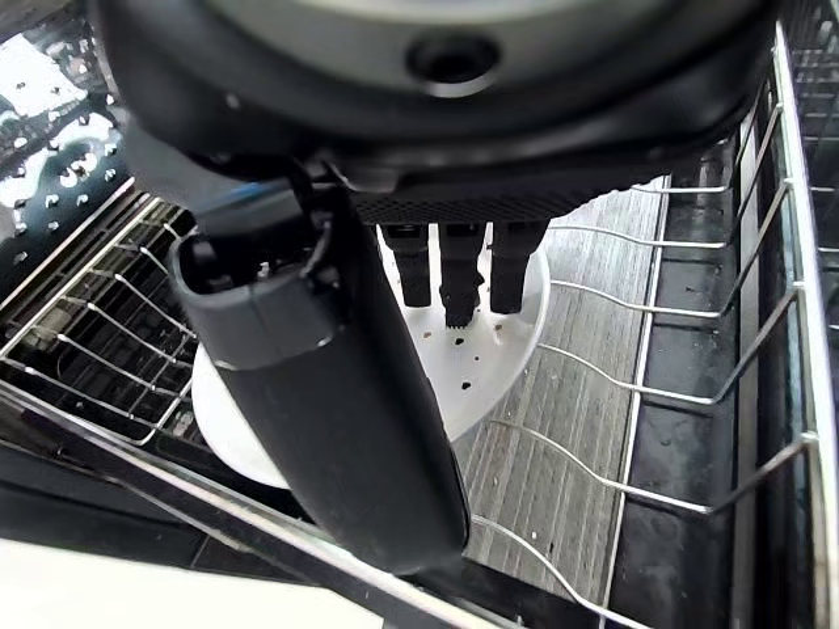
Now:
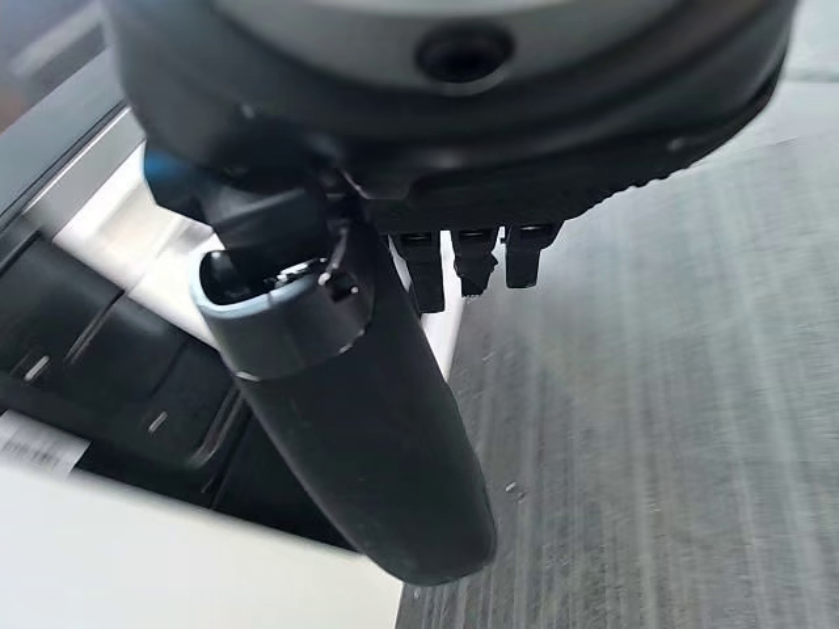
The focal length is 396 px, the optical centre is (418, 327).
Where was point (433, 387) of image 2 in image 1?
on the gripper
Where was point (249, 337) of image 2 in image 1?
on the gripper
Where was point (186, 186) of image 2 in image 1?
on the gripper
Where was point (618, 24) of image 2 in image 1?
on the gripper
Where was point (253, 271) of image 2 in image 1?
on the gripper
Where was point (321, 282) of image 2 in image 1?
moved
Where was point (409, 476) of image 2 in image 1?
on the gripper
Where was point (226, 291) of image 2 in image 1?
on the gripper
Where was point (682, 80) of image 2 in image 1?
on the gripper
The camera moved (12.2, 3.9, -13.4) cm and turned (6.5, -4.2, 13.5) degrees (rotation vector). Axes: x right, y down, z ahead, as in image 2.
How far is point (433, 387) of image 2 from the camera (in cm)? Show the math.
Same point in image 1: it moves with the camera, so can't triangulate
Depth by eye ≈ 7.8 cm
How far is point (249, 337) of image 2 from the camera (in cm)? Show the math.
Same point in image 1: it moves with the camera, so can't triangulate
Depth by eye ≈ 6.1 cm
